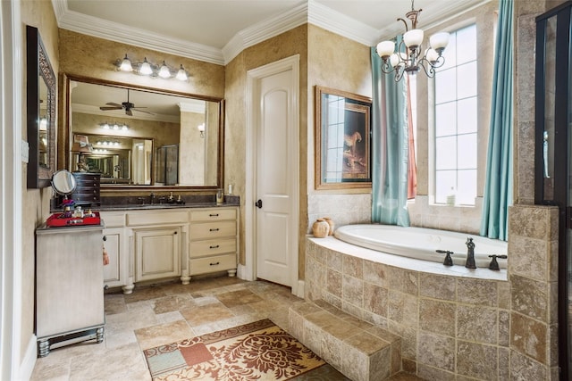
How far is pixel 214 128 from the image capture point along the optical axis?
4.02 metres

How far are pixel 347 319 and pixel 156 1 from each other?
3.27 m

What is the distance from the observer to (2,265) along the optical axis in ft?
4.66

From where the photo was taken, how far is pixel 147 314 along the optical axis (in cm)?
266

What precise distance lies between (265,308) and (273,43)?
271cm

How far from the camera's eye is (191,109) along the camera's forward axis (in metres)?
3.92

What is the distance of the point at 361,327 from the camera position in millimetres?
1978

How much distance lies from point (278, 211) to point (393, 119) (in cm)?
160

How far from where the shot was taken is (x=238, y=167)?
3.72 metres

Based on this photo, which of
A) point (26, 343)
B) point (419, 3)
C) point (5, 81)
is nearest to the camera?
point (5, 81)

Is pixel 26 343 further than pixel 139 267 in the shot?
No

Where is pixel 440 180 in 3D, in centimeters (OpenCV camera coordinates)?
(159, -10, 317)

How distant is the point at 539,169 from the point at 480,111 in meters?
1.57

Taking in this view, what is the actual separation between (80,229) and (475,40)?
3670 millimetres

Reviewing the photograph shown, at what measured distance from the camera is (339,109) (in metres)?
3.22

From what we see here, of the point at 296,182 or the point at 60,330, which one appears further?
the point at 296,182

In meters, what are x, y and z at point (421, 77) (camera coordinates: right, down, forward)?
(1.43, -1.20, 3.25)

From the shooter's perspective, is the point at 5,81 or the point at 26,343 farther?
the point at 26,343

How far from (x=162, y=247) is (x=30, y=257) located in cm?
148

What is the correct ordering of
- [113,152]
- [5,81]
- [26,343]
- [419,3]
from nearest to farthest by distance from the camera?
[5,81] → [26,343] → [419,3] → [113,152]

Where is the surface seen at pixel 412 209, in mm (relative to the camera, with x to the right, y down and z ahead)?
(1352, 201, 3289)

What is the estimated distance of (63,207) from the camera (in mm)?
2705

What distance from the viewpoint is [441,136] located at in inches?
125
